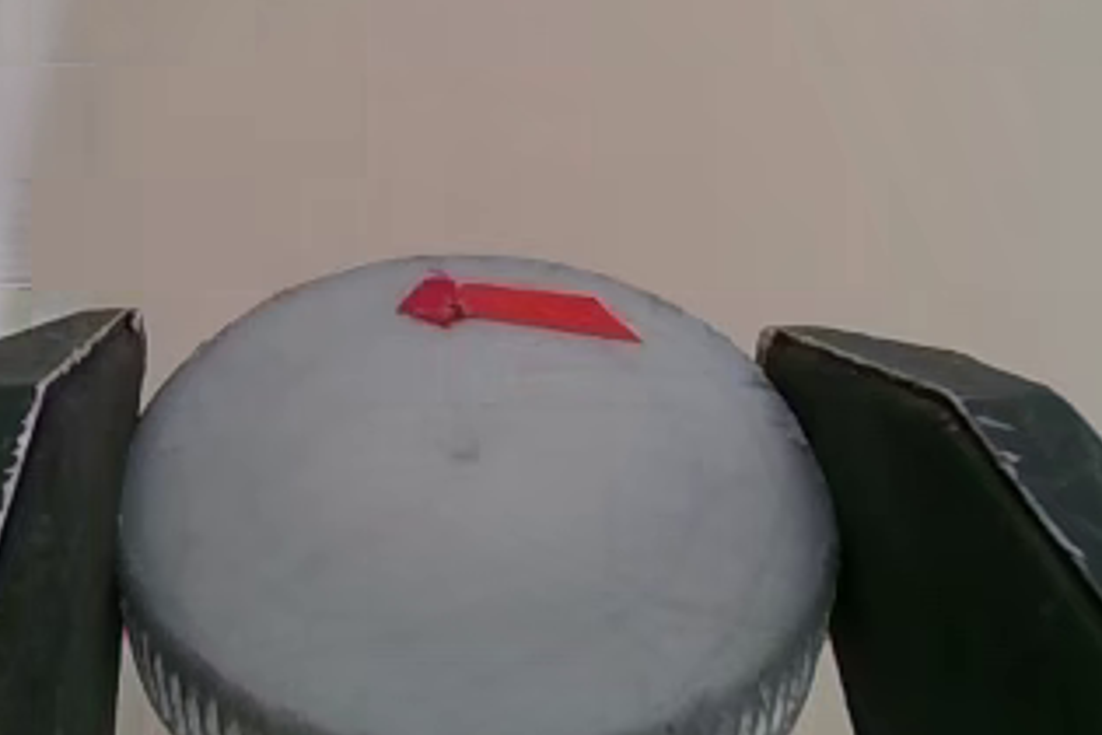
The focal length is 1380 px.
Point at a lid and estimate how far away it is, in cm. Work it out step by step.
Position in the image: (474, 551)
Endpoints: (124, 565), (834, 565)
Apparent span = 834 − 124 = 710 px
True span ≈ 4.3 cm
Distance = focal length × true span ÷ apparent span = 1380 × 4.3 ÷ 710 = 8.4 cm
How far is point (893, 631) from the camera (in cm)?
8.0
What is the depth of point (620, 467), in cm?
8.5
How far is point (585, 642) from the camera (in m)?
0.076
